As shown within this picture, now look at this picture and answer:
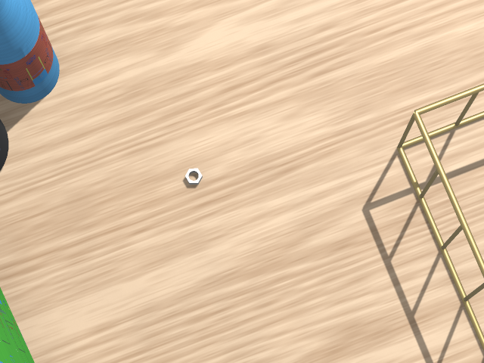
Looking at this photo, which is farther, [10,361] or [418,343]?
[418,343]

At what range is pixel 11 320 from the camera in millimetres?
1098

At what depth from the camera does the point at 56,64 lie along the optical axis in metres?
1.149

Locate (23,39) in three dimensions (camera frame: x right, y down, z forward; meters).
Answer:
(-0.169, -0.109, 1.026)

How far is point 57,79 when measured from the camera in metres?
1.164

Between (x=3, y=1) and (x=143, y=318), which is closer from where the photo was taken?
(x=3, y=1)

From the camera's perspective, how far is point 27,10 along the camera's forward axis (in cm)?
102.3

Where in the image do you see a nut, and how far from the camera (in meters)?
[190,172], 1.144 meters

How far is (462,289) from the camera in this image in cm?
112.2

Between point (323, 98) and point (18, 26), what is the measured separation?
28.7 cm

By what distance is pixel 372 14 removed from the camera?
1.179m

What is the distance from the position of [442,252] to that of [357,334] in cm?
10.0

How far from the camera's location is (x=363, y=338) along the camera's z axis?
1119 millimetres

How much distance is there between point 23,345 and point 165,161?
0.198m

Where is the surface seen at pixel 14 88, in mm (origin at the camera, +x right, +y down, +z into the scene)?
(-190, -78, 1117)

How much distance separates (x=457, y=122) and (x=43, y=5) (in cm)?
37.8

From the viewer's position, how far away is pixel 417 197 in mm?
1141

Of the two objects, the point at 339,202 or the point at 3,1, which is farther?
the point at 339,202
